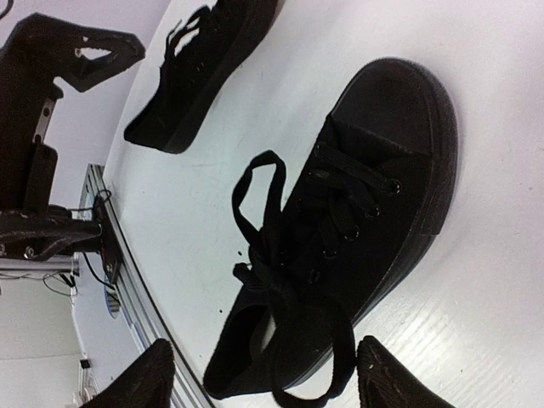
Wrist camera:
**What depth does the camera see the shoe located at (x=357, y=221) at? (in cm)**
15 cm

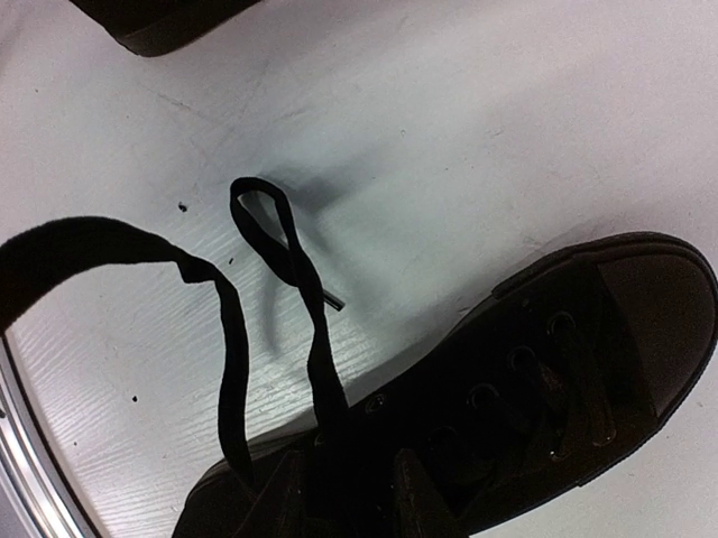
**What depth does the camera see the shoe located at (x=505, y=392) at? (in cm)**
10 cm

